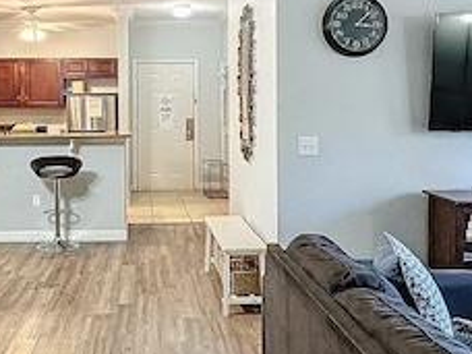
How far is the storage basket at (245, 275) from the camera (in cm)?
455.9
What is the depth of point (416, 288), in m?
2.286
